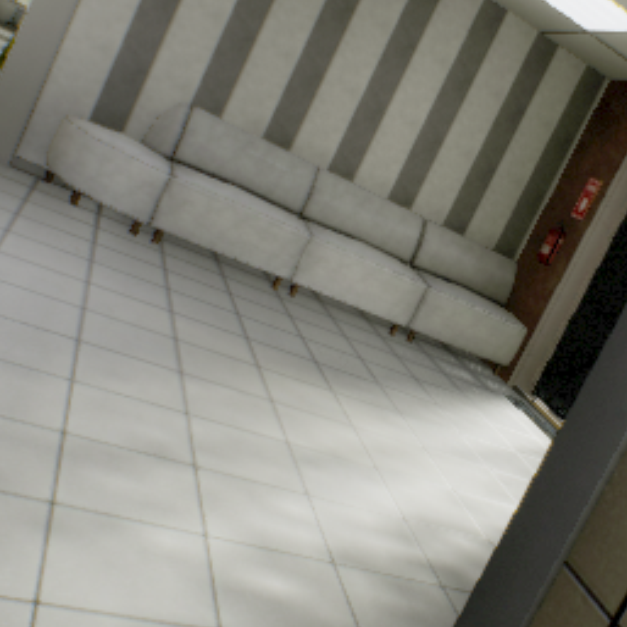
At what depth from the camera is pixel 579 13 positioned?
627 cm

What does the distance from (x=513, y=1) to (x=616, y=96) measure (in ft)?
5.17

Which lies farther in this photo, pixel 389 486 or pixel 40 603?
pixel 389 486

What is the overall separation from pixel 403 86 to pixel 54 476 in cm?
566

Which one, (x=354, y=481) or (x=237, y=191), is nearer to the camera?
(x=354, y=481)

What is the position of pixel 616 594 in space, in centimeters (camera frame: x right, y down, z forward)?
(84, 78, 203)

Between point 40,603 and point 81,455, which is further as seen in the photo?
point 81,455

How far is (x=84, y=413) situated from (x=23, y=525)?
878mm

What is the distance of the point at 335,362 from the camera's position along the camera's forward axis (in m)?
5.70

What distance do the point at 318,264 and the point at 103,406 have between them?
144 inches

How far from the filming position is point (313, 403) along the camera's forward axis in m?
4.65

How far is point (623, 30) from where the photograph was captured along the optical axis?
19.9 feet

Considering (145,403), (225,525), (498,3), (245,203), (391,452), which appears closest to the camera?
(225,525)

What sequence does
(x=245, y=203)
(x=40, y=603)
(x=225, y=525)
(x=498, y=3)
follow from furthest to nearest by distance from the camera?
(x=498, y=3), (x=245, y=203), (x=225, y=525), (x=40, y=603)

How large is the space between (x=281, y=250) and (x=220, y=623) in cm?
467

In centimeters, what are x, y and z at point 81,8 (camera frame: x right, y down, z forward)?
(-178, -247, 686)

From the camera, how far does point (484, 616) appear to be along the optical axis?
249 cm

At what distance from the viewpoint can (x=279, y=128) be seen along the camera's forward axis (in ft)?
24.4

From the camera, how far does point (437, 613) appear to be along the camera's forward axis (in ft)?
9.69

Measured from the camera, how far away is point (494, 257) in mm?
8102

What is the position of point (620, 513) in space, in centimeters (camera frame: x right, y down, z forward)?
(89, 58, 212)

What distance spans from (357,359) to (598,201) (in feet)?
10.2

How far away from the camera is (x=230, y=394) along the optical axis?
4.26 metres
